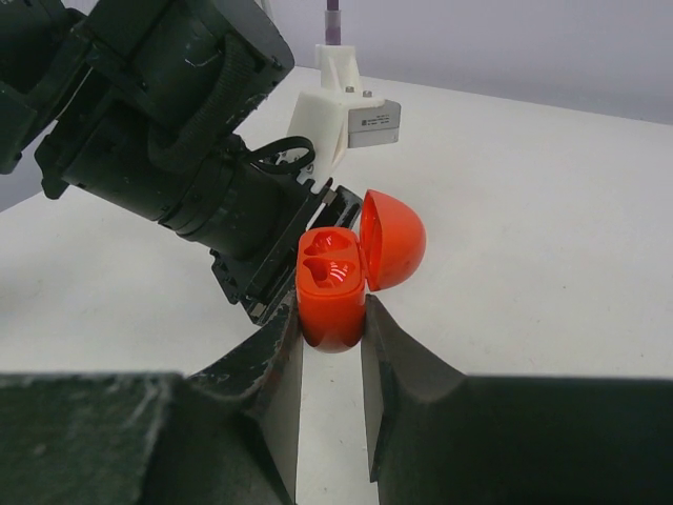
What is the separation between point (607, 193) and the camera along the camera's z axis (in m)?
0.394

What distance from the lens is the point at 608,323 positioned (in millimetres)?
293

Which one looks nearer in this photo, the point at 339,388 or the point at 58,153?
the point at 58,153

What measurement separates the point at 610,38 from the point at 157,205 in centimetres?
53.2

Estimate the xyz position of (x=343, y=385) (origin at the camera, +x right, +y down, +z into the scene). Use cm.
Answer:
(0.4, 9.3, 29.1)

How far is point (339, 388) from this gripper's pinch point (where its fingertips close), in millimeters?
160

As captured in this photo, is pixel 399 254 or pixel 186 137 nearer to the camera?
pixel 399 254

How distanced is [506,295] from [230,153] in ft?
0.772

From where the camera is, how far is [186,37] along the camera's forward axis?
154mm

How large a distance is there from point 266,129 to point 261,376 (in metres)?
0.593

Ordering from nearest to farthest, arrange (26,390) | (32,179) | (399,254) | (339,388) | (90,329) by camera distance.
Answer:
1. (26,390)
2. (399,254)
3. (339,388)
4. (90,329)
5. (32,179)

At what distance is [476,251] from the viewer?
365 millimetres

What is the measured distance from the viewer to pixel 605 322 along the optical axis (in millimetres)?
294

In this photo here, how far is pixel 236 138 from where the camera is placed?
0.224 meters

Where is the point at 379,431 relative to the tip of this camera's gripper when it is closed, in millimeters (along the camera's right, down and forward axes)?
(11, 23, -56)

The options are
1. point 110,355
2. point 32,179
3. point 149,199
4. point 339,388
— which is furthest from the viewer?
point 32,179

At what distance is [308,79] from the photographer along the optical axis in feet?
2.457

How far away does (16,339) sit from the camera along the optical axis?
0.379 metres

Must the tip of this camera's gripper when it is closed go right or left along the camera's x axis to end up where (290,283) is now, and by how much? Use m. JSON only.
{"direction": "left", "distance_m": 0.027}

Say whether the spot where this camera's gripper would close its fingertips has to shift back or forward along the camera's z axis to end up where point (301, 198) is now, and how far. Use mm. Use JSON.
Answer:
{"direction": "forward", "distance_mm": 88}

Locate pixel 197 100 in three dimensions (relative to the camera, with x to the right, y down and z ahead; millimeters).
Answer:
(-59, -65, 170)

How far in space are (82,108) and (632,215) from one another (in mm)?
425

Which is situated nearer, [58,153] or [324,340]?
[324,340]

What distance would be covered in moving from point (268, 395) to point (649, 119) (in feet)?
1.966

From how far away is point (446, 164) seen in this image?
47.4cm

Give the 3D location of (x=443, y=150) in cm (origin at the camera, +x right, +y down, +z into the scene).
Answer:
(12.8, -12.7, 49.6)

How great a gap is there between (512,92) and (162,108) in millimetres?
547
